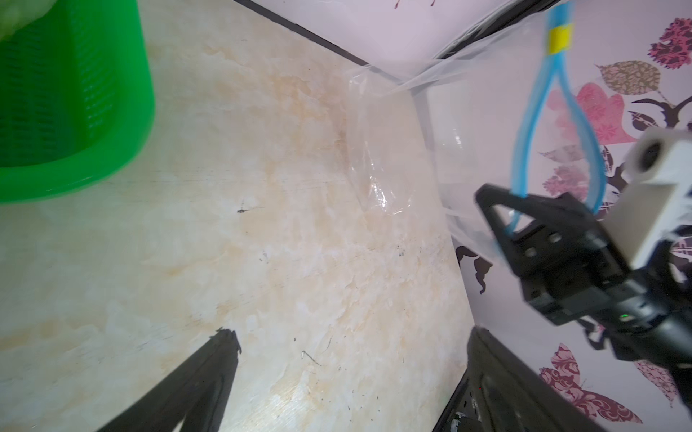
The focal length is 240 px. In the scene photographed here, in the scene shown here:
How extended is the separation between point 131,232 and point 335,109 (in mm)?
351

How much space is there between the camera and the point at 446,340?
0.535 meters

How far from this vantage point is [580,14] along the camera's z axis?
0.525 m

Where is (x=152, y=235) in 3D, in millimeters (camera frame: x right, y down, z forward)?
(-181, 26, 222)

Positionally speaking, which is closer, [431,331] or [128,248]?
[128,248]

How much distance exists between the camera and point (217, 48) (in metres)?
0.313

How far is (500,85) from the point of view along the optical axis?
0.634 metres

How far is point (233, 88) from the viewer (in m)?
0.316

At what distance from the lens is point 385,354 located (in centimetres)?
39.4

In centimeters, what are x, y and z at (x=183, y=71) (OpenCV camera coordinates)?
(-19.1, -14.4, 27.7)

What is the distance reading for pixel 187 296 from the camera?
230 mm

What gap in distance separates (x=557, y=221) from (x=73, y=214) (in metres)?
0.382

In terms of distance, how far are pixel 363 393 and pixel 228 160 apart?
0.349m

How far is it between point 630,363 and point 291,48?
0.914m

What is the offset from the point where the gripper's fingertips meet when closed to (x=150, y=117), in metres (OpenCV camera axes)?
(-0.133, -0.106, 0.067)

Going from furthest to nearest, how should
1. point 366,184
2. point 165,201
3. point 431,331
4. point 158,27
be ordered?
point 431,331
point 366,184
point 158,27
point 165,201

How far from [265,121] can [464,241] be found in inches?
25.30

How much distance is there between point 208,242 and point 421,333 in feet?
1.380

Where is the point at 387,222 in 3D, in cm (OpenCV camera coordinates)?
(7.7, 3.2, 48.8)

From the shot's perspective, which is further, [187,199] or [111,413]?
[187,199]

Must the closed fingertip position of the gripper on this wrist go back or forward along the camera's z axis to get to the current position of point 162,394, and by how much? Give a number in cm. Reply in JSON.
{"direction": "back", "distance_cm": 3.2}

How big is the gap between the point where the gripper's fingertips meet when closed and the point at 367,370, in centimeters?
32.3

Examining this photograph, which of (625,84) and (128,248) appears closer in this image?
(128,248)

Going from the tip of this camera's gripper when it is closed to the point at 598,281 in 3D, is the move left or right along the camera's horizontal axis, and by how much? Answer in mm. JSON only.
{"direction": "right", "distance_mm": 182}

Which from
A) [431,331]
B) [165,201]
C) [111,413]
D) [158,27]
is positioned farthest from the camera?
[431,331]

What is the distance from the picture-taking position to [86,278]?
188 mm

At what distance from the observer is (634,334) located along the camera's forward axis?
19.7 centimetres
